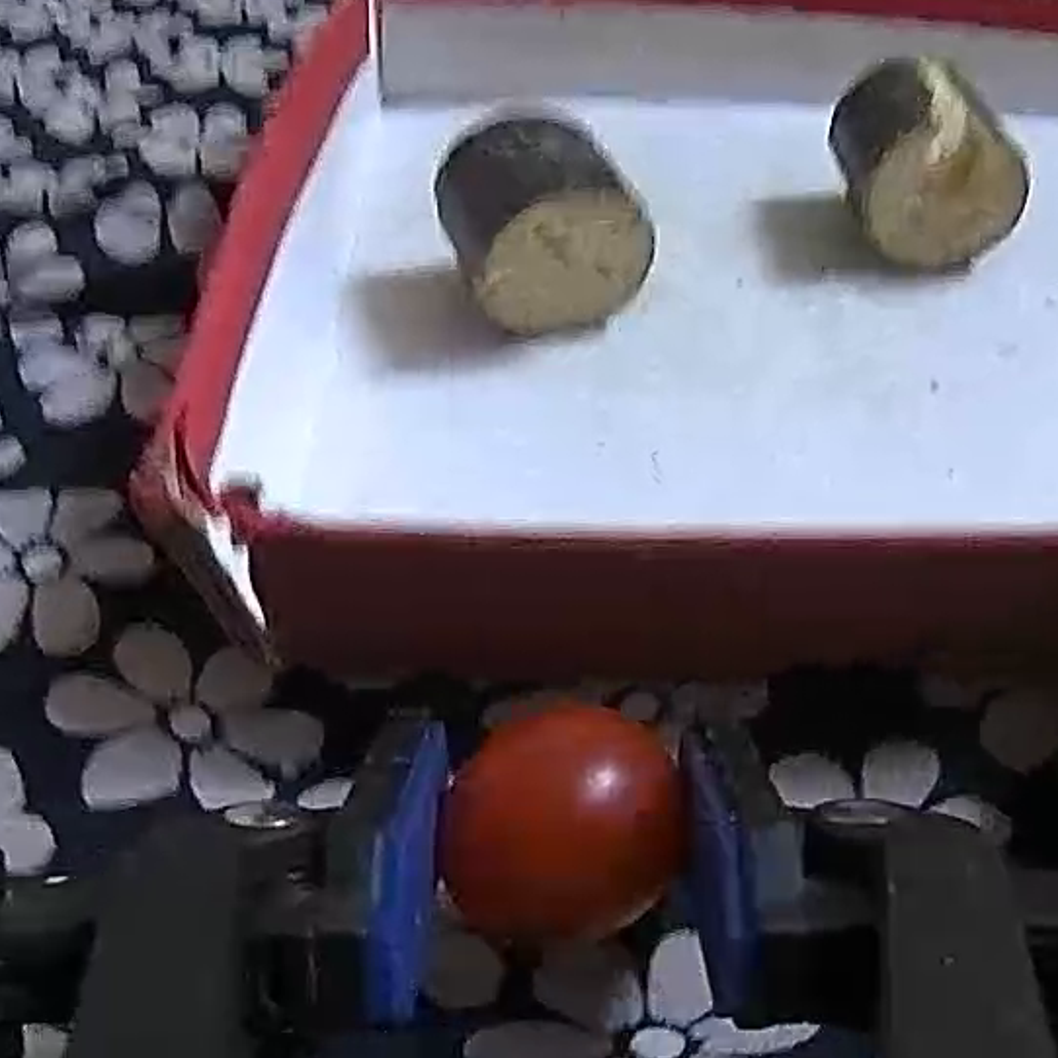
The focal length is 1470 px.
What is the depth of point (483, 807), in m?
0.13
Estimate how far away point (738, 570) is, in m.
0.18
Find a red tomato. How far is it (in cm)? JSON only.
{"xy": [565, 824], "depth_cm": 12.8}
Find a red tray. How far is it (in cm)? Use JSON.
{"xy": [967, 586], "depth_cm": 18.2}
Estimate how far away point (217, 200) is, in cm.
30.4
